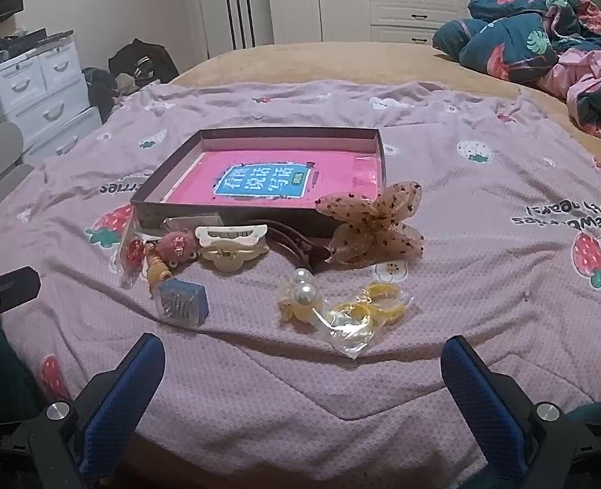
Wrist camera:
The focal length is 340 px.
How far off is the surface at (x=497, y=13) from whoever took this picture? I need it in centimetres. From the lens, the surface at (x=497, y=13) is about 97.2 cm away.
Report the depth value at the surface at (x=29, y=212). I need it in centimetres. Measured from the camera, the surface at (x=29, y=212) is 46.1 cm away.
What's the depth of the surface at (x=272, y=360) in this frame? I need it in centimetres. The distance between the lens and the surface at (x=272, y=360) is 25.7 cm.
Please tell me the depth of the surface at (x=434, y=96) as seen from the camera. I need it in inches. The surface at (x=434, y=96) lies at roughly 27.7 in from the camera.
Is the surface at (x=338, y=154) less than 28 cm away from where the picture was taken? No
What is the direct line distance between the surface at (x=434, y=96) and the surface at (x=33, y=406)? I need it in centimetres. Going straight from the surface at (x=434, y=96) to the surface at (x=33, y=406) covers 91.2 cm.
